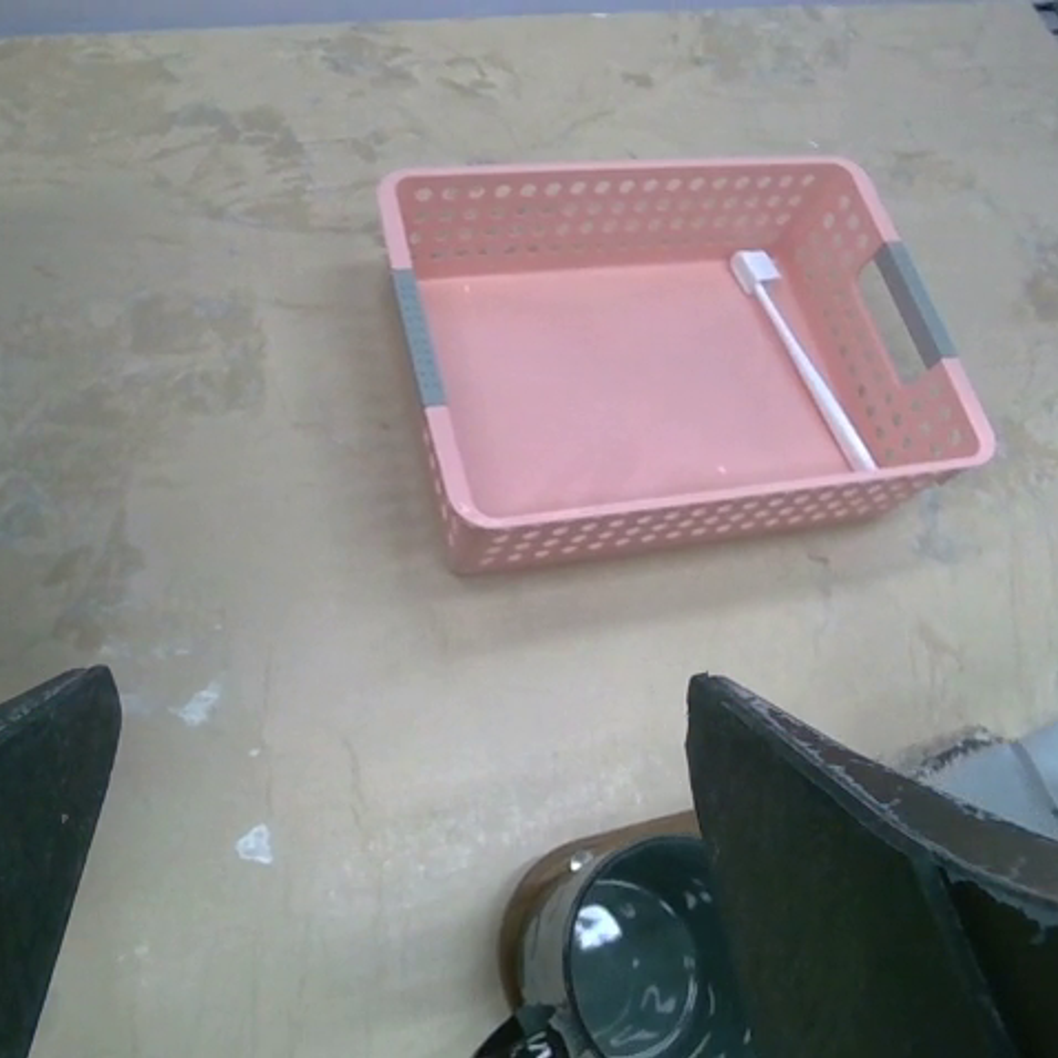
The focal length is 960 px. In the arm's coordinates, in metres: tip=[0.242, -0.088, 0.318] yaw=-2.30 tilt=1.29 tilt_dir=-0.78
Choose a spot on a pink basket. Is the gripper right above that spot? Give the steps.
Pink basket: at (625, 426)
Going straight down, the gripper lands at: (314, 892)
Offset right in the picture ≈ 0.164 m
Offset up in the picture ≈ 0.258 m
Picture right, in the arm's axes = (cos(yaw), sin(yaw)) = (cos(-2.30), sin(-2.30)) = (-0.666, -0.746)
Picture up, in the arm's axes = (-sin(yaw), cos(yaw)) = (0.746, -0.666)
Move = offset right · picture right + offset up · picture up = 0.164 · (-0.666, -0.746) + 0.258 · (0.746, -0.666) = (0.083, -0.294) m
Goal = tip + move = (0.242, -0.088) + (0.083, -0.294) = (0.325, -0.382) m
Distance to move = √(0.083² + (-0.294)²) = 0.305 m
Lined up (within 0.02 m)? 0.305 ≥ 0.02, so no
